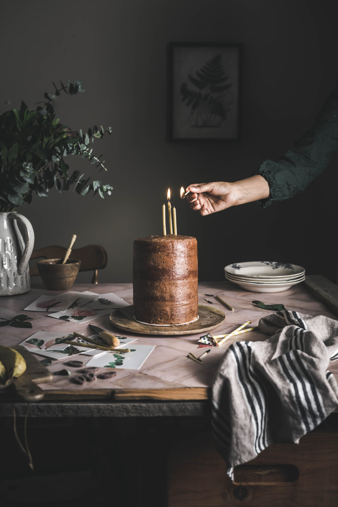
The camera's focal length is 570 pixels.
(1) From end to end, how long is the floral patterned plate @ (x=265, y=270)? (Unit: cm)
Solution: around 26.3 cm
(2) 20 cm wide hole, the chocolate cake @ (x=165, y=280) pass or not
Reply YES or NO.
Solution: YES
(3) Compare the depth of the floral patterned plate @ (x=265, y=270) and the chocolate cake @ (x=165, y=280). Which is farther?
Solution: the floral patterned plate
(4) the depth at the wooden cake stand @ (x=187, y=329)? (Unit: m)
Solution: around 1.290 m
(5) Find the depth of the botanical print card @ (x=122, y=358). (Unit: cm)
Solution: around 116.4 cm
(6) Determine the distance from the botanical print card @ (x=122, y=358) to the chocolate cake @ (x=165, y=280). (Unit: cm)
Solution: around 22.3 cm
